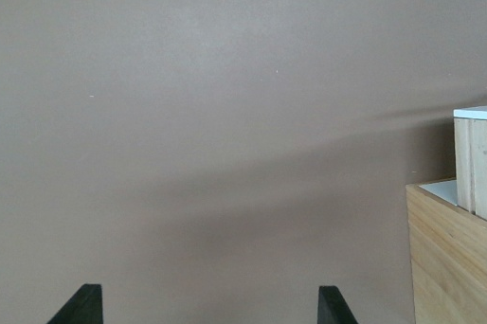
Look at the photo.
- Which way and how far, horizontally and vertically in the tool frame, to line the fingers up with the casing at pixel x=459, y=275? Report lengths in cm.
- Right by 28.9 cm, down by 11.2 cm
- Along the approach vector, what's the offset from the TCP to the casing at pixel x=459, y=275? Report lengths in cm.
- 27.9 cm
